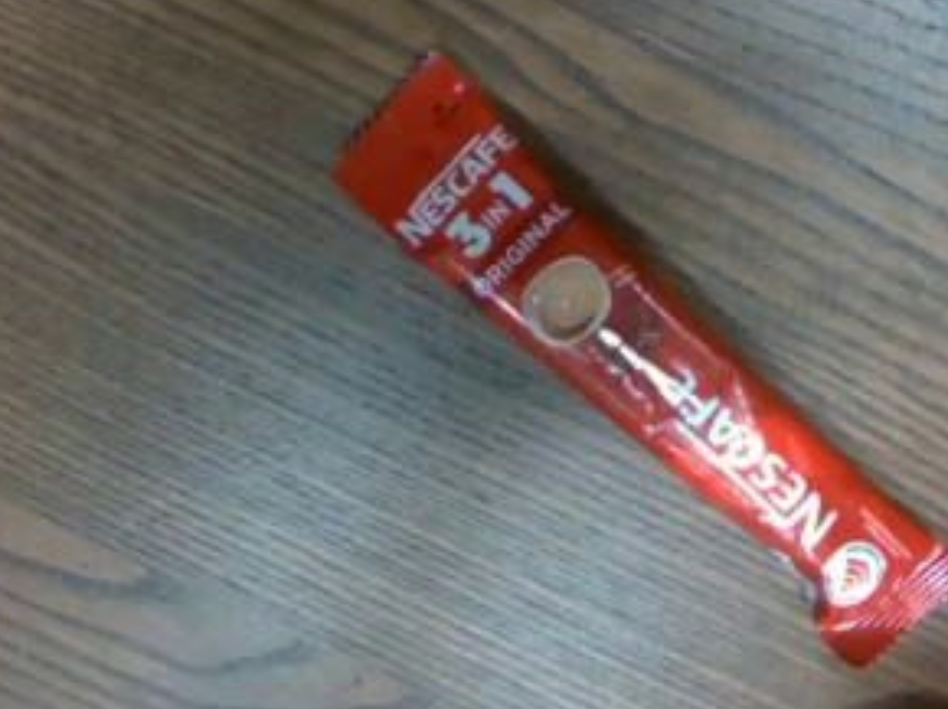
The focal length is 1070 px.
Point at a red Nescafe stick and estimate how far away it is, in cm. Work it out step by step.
Location: (442, 174)
Edges: (380, 108), (908, 625)
Size in pixels = √((908 − 380)² + (625 − 108)²) = 739 px
Real size ≈ 15.5 cm
Distance = focal length × real size / size in pixels = 1070 × 15.5 / 739 = 22.4 cm
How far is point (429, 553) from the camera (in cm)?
24.3
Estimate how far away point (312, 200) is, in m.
0.221
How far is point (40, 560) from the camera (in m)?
0.254
